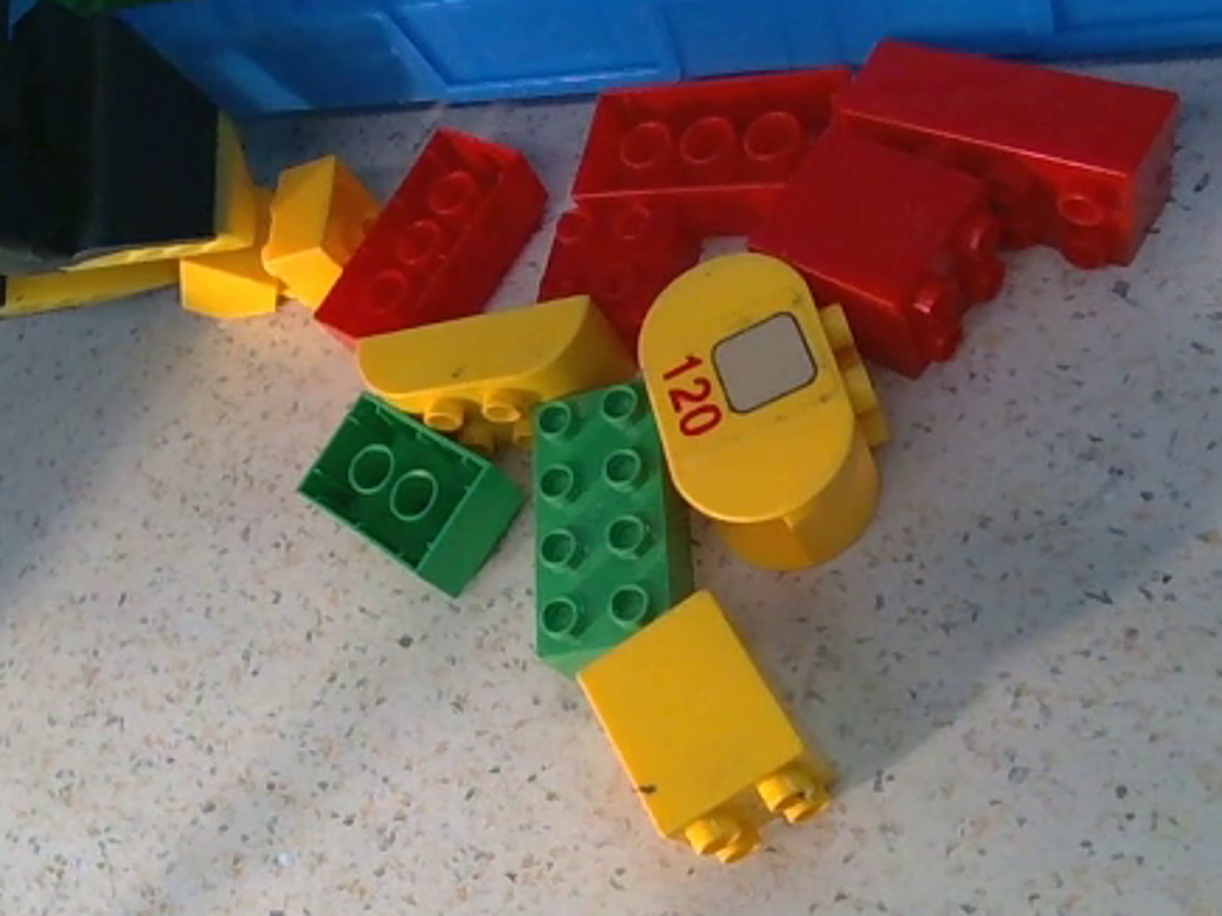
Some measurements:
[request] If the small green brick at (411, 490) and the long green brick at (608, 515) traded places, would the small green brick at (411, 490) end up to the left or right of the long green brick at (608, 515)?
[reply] right
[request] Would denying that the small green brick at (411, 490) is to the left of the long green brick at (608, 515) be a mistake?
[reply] yes
